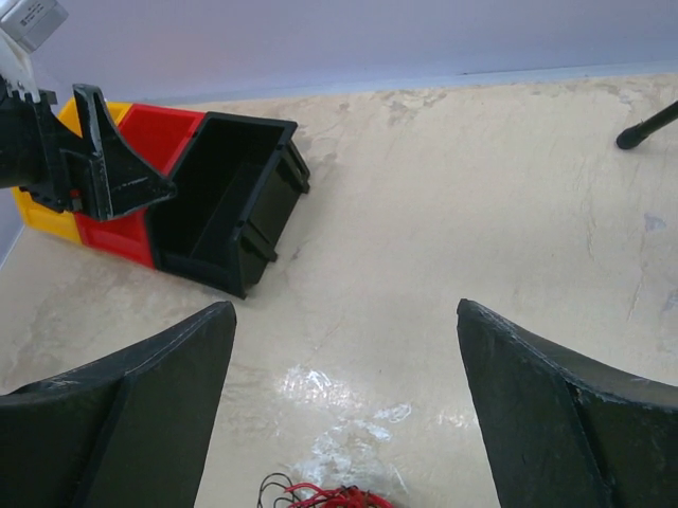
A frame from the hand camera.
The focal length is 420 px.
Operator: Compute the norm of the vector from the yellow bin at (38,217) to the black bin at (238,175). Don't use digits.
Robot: twenty-six centimetres
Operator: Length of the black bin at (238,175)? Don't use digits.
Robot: eighteen centimetres
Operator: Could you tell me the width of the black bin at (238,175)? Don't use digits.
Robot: thirteen centimetres
